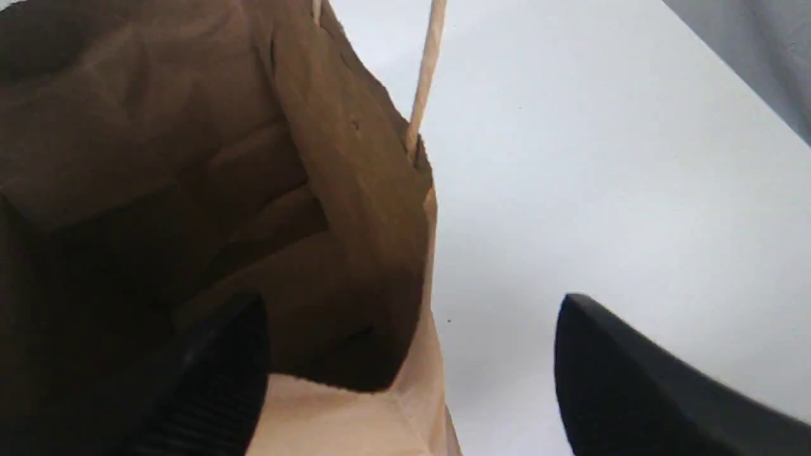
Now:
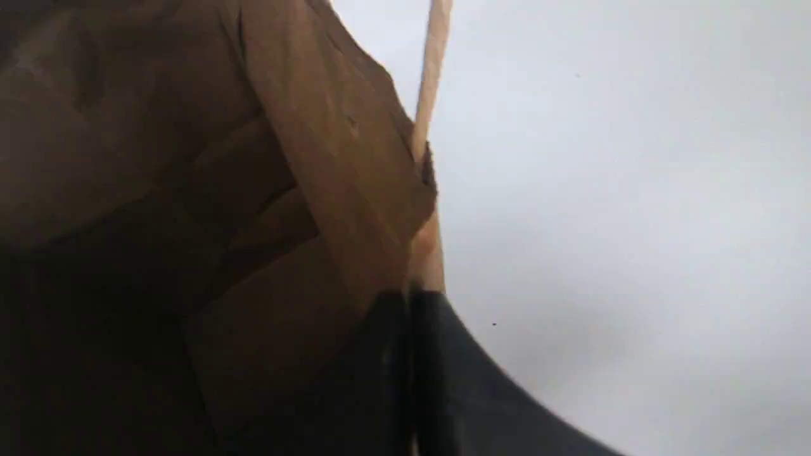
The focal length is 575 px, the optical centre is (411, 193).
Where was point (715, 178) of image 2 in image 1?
[636, 196]
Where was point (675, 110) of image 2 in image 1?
[604, 138]
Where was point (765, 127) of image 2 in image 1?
[678, 154]
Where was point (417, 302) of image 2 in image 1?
on the gripper
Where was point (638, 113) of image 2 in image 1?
[574, 140]
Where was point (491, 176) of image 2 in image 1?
[447, 192]
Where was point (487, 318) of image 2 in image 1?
[443, 317]
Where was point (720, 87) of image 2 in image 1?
[641, 119]
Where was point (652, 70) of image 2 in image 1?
[585, 104]
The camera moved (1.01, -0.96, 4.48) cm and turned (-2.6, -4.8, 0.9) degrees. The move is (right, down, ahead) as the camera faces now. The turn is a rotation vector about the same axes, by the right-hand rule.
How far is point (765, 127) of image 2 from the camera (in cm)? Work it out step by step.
In image 1: (678, 154)
Lens distortion: small
Without the rotation = (678, 154) rotated by (2.6, 4.8, -0.9) degrees = (740, 121)
Shift in x = 740 − 765 = -25 px
Pixels from centre = 740 − 411 = 329 px
Depth = (focal length × move right − pixels from centre × move ahead) ÷ shift = (575 × 1.01 − 329 × 4.48) ÷ (-25) = (580.75 − 1473.92) ÷ (-25) = -893.17 ÷ (-25) = 35.7 cm
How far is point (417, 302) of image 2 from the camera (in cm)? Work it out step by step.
In image 1: it moves with the camera, so can't triangulate
Depth ≈ 11.0 cm
